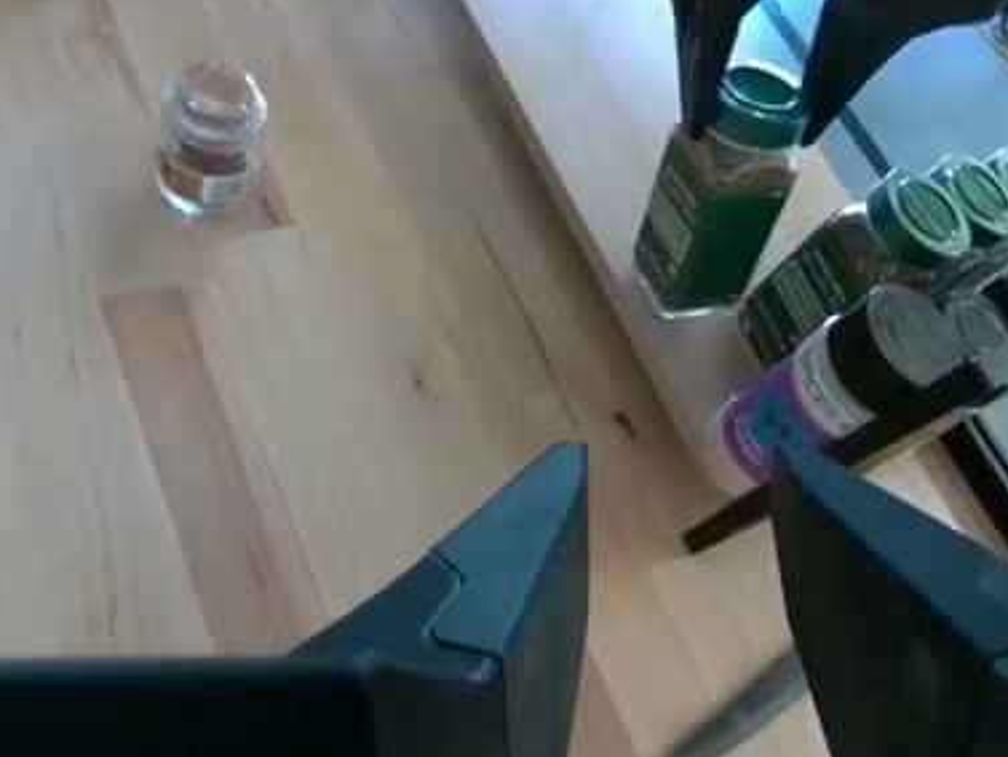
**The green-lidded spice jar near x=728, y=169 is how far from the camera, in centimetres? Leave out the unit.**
33.3

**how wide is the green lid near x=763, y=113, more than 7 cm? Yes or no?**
no

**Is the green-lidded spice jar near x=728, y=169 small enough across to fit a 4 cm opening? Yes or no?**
no

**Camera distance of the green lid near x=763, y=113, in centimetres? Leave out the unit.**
32.0

